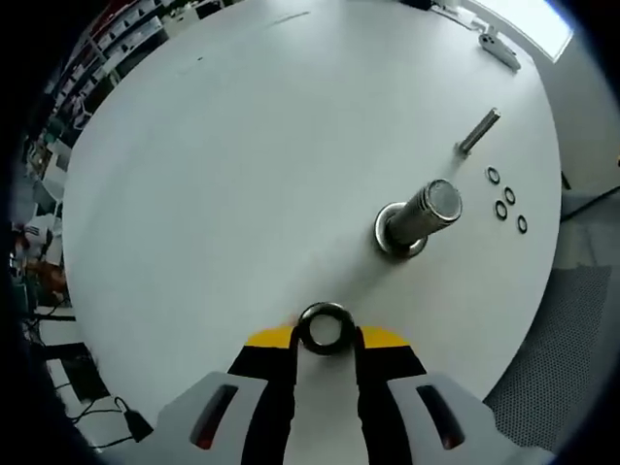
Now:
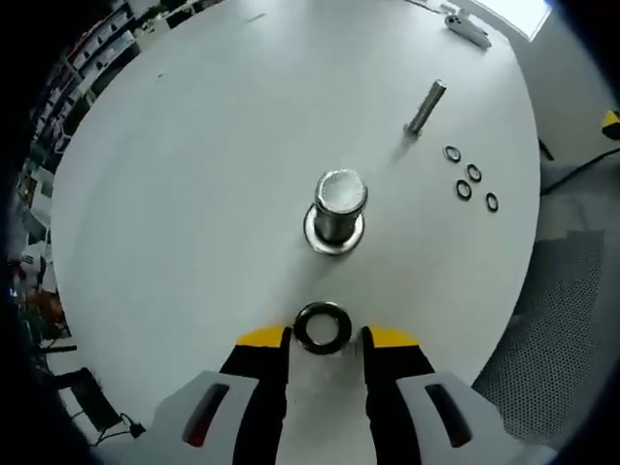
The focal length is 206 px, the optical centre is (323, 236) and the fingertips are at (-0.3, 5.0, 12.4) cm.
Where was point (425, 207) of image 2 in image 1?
[470, 222]
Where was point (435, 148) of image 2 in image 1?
[480, 168]
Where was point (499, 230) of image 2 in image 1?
[525, 251]
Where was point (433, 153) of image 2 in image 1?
[478, 173]
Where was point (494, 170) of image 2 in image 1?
[526, 194]
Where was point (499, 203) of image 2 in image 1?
[527, 225]
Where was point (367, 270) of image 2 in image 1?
[406, 278]
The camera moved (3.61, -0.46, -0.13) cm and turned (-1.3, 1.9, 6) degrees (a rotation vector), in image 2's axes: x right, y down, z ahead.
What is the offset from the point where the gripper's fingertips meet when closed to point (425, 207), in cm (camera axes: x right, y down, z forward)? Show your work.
In image 1: (470, 222)
Lens distortion: too large to triangulate
Estimated depth ~ 13.7 cm
Right of the camera ~ 7.5 cm
Down from the camera ~ -2.2 cm
Offset = (right, down, depth) - fingertips = (7.5, -2.2, 13.7) - (-0.3, 5.0, 12.4) = (7.8, -7.2, 1.3) cm
Would closing now pinch that exact spot? no
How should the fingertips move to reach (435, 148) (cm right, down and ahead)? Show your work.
In image 1: (480, 168)
Lens distortion: too large to triangulate
Estimated depth ~ 14.7 cm
Right of the camera ~ 9.7 cm
Down from the camera ~ -7.7 cm
Offset = (right, down, depth) - fingertips = (9.7, -7.7, 14.7) - (-0.3, 5.0, 12.4) = (10.0, -12.7, 2.3) cm
Would closing now pinch that exact spot? no
